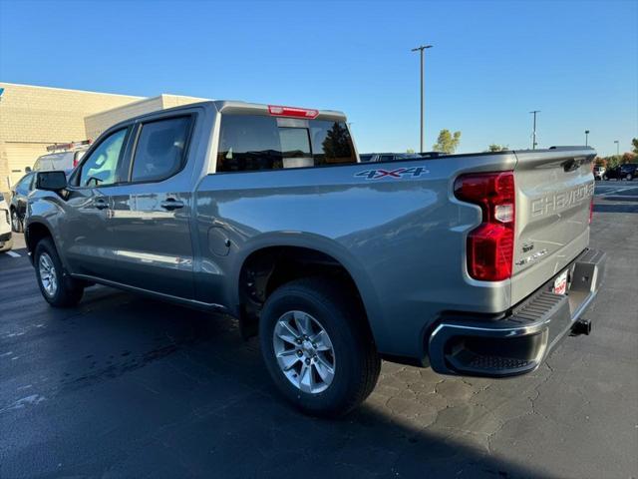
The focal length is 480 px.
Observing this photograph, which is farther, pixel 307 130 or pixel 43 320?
pixel 43 320

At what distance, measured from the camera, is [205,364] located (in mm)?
3912

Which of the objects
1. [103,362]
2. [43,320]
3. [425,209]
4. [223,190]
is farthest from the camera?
[43,320]

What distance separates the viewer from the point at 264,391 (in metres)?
3.42

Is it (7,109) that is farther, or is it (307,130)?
(7,109)

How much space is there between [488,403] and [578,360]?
42.6 inches

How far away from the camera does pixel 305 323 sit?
9.88ft

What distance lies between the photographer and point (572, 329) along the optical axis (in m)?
2.97

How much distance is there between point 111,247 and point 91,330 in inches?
40.4

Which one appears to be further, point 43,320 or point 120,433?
point 43,320

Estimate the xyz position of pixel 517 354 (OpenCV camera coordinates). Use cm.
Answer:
(94, 54, 225)

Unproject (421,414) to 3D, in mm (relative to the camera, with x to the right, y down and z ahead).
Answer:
(650, 1113, 3045)

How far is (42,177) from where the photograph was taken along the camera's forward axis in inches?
196

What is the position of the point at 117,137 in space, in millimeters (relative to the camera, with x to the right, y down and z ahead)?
(-1903, -963, 4512)

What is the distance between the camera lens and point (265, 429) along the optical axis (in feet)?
9.61

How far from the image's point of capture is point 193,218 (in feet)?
11.6

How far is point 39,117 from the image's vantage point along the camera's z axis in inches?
1203

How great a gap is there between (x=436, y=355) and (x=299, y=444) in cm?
100

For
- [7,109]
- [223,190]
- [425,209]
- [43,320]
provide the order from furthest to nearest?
[7,109], [43,320], [223,190], [425,209]

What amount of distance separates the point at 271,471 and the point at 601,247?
7765mm

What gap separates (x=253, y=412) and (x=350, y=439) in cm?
70

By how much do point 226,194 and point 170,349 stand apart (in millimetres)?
1767

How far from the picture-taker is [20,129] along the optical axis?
97.2 ft
